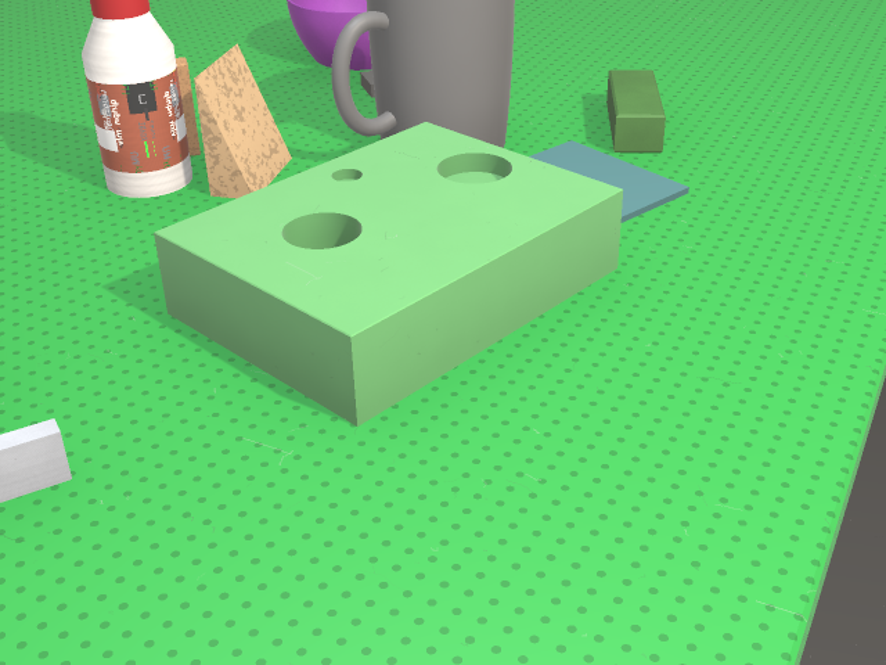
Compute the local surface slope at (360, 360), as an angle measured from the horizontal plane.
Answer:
90°
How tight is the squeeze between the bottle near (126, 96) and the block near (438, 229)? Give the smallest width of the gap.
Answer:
4.3 inches
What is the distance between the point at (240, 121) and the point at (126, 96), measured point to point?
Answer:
2.5 inches
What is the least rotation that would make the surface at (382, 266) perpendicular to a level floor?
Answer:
90°
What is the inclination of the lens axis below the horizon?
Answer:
32°
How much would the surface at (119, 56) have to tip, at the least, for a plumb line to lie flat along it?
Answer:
27°
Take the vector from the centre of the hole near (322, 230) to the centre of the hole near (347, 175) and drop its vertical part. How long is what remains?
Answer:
2.3 inches
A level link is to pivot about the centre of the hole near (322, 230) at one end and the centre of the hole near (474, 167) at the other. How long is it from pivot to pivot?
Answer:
3.7 inches
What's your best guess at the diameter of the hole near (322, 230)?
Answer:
1.4 inches
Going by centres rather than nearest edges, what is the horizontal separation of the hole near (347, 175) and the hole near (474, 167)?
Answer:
2.5 inches
